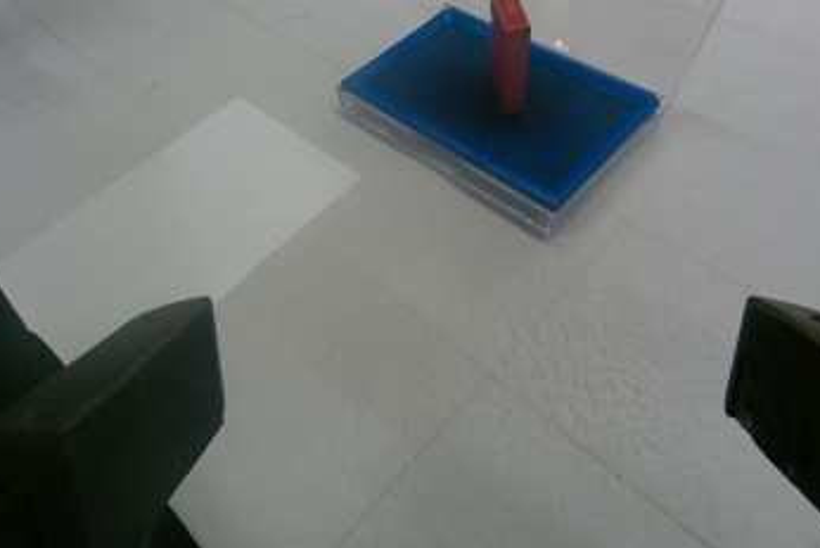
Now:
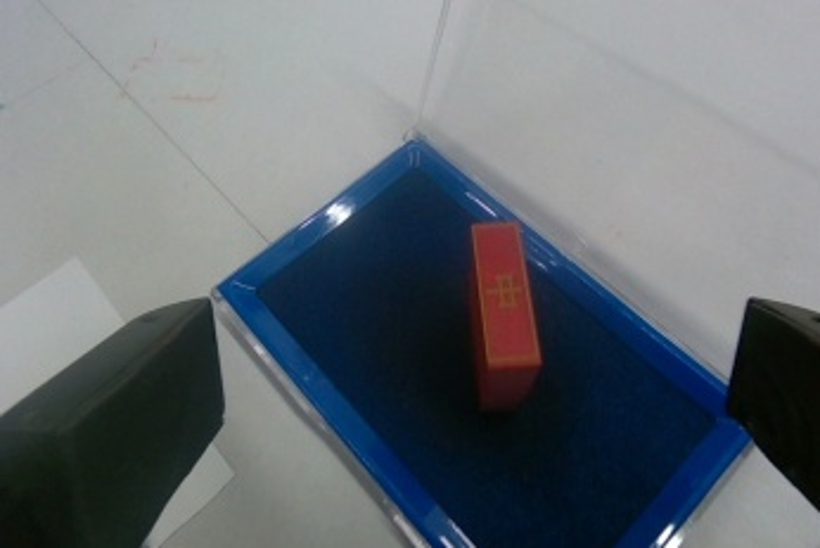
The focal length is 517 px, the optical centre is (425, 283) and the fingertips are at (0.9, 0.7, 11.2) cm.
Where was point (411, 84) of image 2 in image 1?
out of view
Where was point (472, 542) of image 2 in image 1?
[507, 165]
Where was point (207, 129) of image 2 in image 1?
[309, 30]
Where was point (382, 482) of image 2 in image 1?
[453, 149]
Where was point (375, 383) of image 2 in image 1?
[441, 111]
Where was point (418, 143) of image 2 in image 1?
[450, 10]
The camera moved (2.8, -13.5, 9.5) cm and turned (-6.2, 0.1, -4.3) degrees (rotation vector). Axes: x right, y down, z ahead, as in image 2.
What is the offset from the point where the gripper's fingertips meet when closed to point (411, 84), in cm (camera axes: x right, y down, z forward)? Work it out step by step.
Match in image 1: out of view, so can't triangulate
Estimated depth ~ 21.1 cm
Right of the camera = (x - centre x) * depth / focal length = (411 - 425) * 21.1 / 517 = -0.6 cm
Down from the camera = (y - centre y) * depth / focal length = (84 - 283) * 21.1 / 517 = -8.1 cm
From the fingertips = (right, down, depth) - fingertips = (-0.6, -8.1, 21.1) - (0.9, 0.7, 11.2) = (-1.5, -8.8, 9.9) cm
Between the fingers? no
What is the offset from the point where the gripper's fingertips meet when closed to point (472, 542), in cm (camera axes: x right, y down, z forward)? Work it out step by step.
Match in image 1: (507, 165)
Lens distortion: small
With the camera's turn undone = (507, 165) rotated by (6.2, -0.1, 4.3) degrees = (520, 111)
Parallax in y = 111 - 542 = -431 px
Pixels from centre = 111 - 283 = -172 px
Depth = (focal length * move down - pixels from centre * move ahead) / parallax = (517 * (-13.5) - (-172) * 9.5) / (-431) = (-6979.5 - (-1634)) / (-431) = -5345.5 / (-431) = 12.4 cm
Right of the camera = (x - centre x) * depth / focal length = (472 - 425) * 12.4 / 517 = 1.1 cm
Down from the camera = (y - centre y) * depth / focal length = (542 - 283) * 12.4 / 517 = 6.2 cm
From the fingertips = (right, down, depth) - fingertips = (1.1, 6.2, 12.4) - (0.9, 0.7, 11.2) = (0.2, 5.5, 1.2) cm
Between the fingers? no
